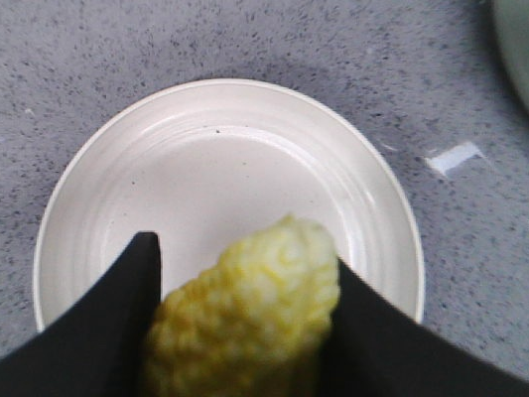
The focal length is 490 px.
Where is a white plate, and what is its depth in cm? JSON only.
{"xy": [203, 163], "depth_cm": 26.9}
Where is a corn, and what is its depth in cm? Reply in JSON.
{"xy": [243, 331], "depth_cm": 8.1}
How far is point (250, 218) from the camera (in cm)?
26.5
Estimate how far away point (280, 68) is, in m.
0.286
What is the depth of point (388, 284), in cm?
25.7
